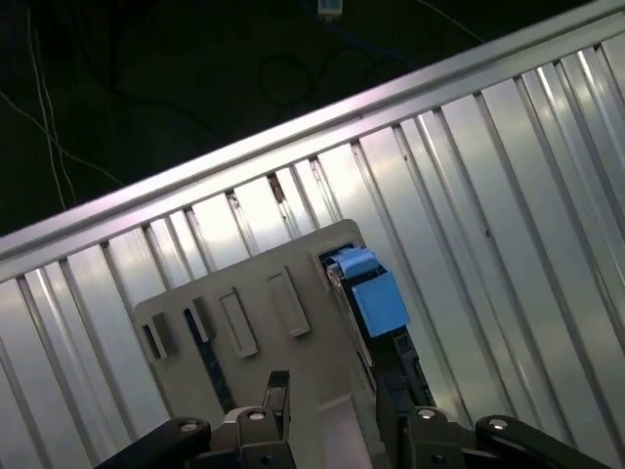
**How far does the camera sit from the grey plastic fixture plate at 312,264? Measure in cm.**
33.4

**Which sits in front relative to the camera, the spot at pixel 239,430 or the spot at pixel 289,35?**
spot at pixel 239,430

